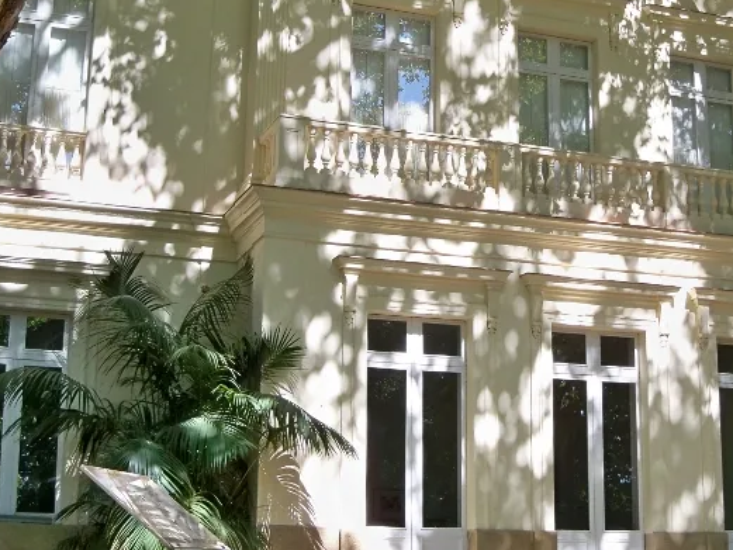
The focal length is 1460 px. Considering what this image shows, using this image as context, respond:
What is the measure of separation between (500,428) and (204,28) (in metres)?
5.35

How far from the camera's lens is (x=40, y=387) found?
13409 millimetres

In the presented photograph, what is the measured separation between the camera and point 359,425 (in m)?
14.2

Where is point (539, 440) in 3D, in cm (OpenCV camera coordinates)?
(175, 168, 1477)

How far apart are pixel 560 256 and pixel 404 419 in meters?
2.39

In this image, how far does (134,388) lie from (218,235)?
1.82 m

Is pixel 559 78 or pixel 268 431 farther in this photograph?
pixel 559 78

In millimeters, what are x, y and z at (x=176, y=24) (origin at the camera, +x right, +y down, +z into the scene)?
(-2041, -2697, 15761)

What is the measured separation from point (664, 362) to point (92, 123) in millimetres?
6504

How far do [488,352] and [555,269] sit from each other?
1.15 m

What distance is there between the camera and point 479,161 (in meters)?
15.2

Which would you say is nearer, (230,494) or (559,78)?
(230,494)

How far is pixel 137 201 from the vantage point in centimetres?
1527

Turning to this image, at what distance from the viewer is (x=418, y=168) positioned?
1495 centimetres

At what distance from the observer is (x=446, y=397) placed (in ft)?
48.5

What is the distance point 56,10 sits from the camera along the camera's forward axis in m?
15.6

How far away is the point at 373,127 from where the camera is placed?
48.6 feet

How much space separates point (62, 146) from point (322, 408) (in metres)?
3.89

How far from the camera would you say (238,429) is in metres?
13.2

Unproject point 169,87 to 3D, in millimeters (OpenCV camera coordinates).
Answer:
(-2090, -1993, 15622)
